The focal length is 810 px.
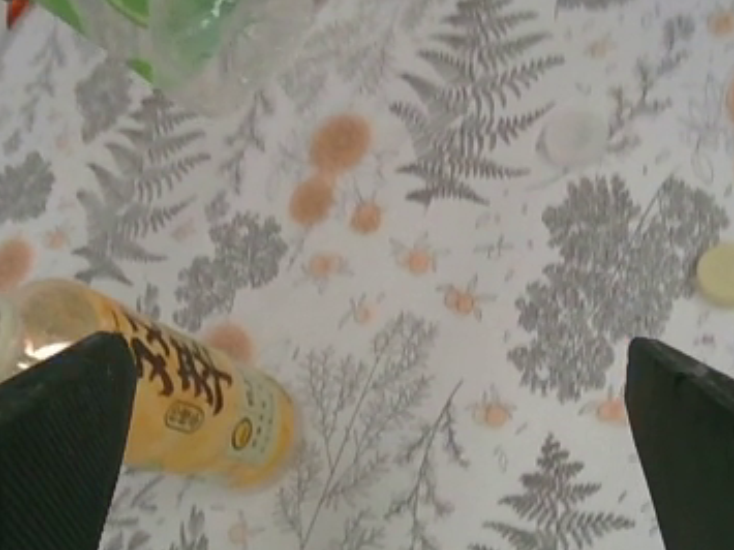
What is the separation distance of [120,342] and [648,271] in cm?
31.5

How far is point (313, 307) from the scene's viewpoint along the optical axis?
1.510ft

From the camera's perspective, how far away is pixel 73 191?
56.2cm

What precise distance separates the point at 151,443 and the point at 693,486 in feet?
0.829

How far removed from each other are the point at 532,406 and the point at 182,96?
224 millimetres

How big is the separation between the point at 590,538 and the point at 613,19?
0.281 metres

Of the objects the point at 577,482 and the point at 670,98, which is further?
the point at 670,98

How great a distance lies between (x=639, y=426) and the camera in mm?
141

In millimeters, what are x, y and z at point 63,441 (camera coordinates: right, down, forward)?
(-43, 23, 115)

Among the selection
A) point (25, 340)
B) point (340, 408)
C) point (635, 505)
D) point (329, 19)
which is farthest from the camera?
point (329, 19)

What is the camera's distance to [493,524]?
1.261 feet

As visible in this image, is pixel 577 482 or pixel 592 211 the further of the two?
pixel 592 211

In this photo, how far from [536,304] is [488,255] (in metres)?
0.038

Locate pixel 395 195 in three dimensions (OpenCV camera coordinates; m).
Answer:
(0.017, -0.046, 0.466)

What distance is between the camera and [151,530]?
0.448 metres

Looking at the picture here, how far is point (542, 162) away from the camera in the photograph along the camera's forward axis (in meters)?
0.440

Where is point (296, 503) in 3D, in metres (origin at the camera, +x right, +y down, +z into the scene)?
(-0.036, 0.118, 0.423)

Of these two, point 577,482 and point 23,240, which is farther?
point 23,240

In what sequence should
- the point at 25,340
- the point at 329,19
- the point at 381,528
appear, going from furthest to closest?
the point at 329,19 > the point at 381,528 > the point at 25,340

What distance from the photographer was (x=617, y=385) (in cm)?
38.5

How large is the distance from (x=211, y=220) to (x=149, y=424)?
211 millimetres

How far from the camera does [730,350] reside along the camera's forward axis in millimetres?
373

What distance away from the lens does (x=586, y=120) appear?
17.29 inches
